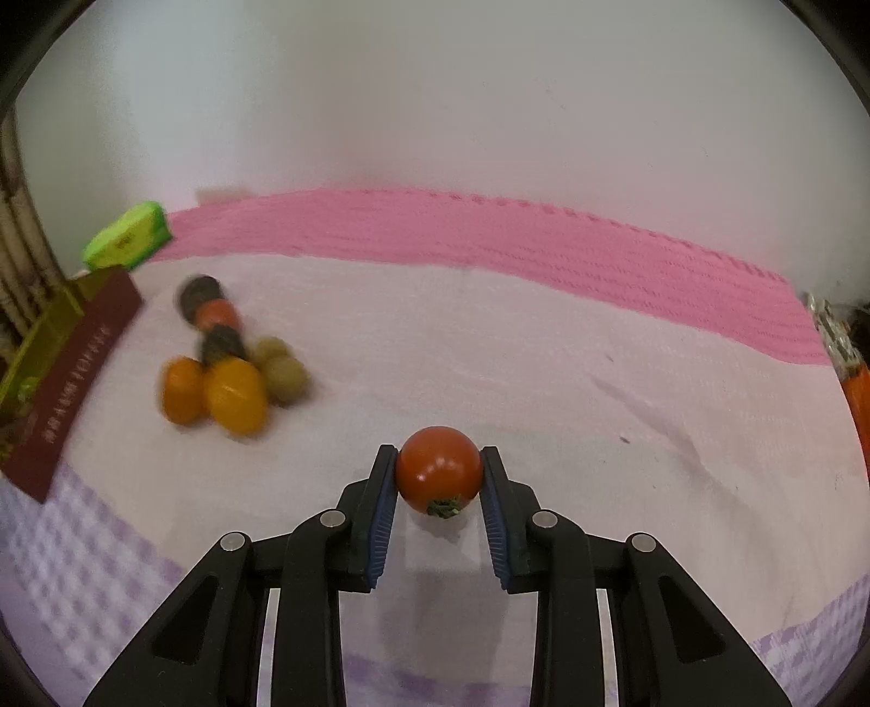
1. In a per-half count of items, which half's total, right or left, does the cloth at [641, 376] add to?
Right
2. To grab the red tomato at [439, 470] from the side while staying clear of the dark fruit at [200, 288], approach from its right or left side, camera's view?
Right
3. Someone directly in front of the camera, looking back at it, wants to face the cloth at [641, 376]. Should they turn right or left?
Left
